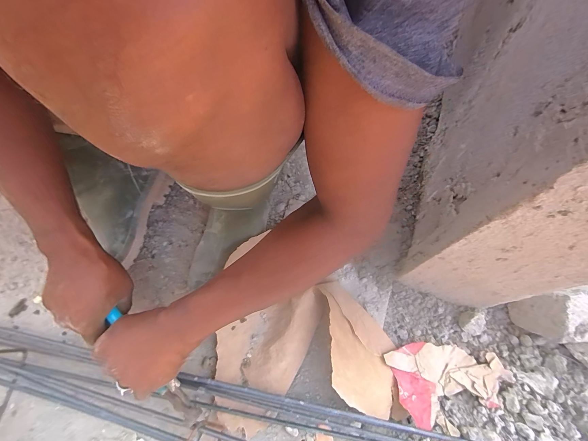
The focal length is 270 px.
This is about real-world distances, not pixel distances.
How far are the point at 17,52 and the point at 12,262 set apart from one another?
23.18 inches

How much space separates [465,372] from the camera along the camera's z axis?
1.315ft

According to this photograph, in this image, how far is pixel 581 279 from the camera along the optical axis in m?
0.258

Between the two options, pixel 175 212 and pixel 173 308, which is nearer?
pixel 173 308

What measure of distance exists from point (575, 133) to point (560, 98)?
4.4cm

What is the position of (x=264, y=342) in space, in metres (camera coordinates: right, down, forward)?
(-0.046, 0.192, 0.423)

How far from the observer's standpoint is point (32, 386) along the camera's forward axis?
366 mm

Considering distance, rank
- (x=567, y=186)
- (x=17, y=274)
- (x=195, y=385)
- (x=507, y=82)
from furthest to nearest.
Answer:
(x=17, y=274)
(x=195, y=385)
(x=507, y=82)
(x=567, y=186)

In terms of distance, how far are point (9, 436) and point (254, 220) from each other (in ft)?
1.486

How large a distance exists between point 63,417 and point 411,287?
563mm

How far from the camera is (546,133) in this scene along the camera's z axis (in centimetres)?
19.5

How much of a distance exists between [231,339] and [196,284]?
0.102 m

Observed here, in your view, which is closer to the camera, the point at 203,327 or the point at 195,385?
the point at 203,327

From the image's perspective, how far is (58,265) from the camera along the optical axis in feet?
0.990

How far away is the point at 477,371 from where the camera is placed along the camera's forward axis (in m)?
0.401

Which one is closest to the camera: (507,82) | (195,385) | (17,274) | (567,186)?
(567,186)

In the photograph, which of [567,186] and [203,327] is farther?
[203,327]

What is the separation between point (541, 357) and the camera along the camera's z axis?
40.4 cm

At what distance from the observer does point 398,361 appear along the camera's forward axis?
15.80 inches

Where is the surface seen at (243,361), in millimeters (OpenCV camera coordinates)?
(-78, 217, 414)

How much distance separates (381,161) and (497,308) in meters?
0.439

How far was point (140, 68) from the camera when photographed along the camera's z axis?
0.237 feet

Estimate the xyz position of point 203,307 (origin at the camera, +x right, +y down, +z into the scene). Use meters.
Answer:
(-0.099, 0.094, 0.293)
